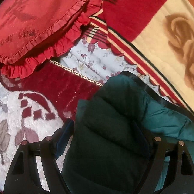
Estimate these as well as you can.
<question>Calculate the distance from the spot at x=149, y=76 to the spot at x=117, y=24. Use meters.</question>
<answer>0.131 meters</answer>
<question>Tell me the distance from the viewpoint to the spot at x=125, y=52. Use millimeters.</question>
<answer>169 millimeters</answer>
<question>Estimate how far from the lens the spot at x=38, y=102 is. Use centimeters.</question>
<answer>17.3 centimeters</answer>
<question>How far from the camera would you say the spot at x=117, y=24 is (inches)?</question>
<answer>5.7 inches</answer>
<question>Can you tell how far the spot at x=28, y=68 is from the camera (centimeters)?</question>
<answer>18.3 centimeters</answer>
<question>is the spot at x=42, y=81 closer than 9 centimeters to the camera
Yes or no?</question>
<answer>no</answer>
